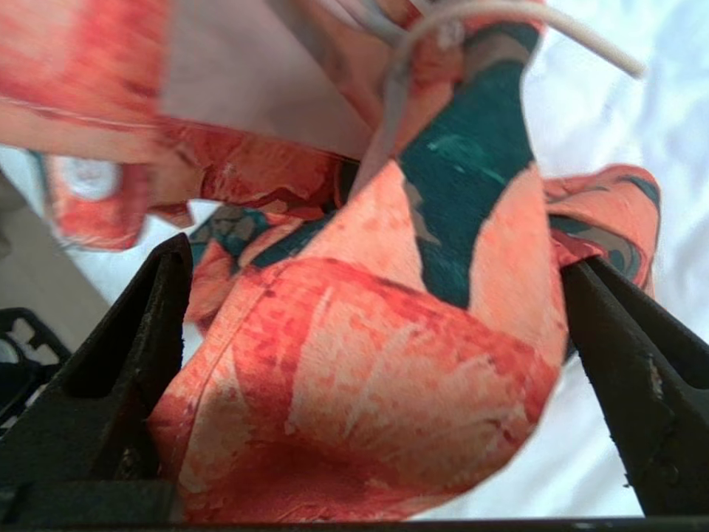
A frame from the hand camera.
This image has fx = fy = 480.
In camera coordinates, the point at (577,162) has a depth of 0.417 meters.
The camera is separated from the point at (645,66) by 0.404 meters.
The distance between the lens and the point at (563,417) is 0.384 meters.
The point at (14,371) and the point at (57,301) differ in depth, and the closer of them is the point at (14,371).
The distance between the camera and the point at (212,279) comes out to 0.473 meters.
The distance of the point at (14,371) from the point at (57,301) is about 1.043 meters.
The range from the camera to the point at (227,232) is 0.500 meters.
